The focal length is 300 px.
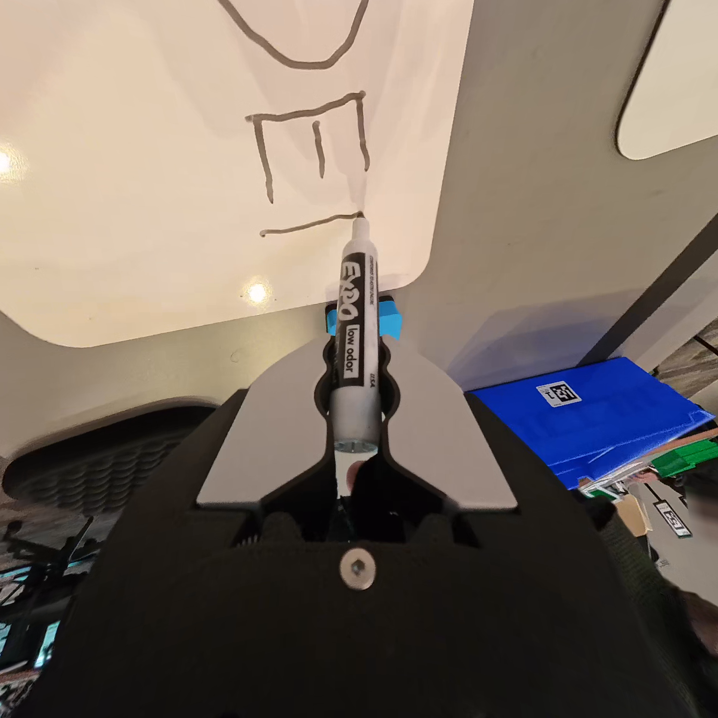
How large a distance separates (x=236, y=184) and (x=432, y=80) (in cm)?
9.5

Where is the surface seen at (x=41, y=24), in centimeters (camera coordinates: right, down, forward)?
(-9.6, -10.1, 9.1)

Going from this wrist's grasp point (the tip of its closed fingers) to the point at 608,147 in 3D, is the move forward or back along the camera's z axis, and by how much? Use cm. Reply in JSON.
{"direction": "forward", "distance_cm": 2.8}

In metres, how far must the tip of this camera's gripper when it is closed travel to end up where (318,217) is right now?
0.069

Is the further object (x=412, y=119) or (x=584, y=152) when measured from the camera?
(x=584, y=152)

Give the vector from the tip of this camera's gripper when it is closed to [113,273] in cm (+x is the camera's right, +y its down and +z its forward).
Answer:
(-12.1, -3.4, 0.5)

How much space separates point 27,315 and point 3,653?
2804 mm

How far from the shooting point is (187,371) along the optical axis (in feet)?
0.695

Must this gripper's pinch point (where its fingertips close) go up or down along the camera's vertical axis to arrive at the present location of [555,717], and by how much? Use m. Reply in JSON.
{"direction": "down", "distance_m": 0.052}

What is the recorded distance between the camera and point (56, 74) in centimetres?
9.8

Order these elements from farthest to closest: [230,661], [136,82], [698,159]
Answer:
[698,159], [136,82], [230,661]

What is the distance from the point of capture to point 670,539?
3.483 metres

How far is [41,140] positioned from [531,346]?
36.6 centimetres

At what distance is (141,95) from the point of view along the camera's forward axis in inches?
4.22

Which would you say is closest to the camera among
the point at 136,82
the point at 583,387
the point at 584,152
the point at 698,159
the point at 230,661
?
the point at 230,661

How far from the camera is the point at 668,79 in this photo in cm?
15.0

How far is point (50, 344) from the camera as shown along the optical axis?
16.9cm

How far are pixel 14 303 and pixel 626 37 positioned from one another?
311 mm

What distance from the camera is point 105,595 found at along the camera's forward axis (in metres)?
0.049

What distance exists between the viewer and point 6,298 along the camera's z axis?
0.473ft

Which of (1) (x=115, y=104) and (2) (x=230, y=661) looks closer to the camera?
(2) (x=230, y=661)

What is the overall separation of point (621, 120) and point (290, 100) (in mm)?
174

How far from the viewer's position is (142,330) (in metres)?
0.176

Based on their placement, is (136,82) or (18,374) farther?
(18,374)

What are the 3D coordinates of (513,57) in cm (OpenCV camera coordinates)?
(6.6, -12.9, 12.9)

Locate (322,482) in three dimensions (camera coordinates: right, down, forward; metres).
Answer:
(-0.009, 0.029, 0.072)
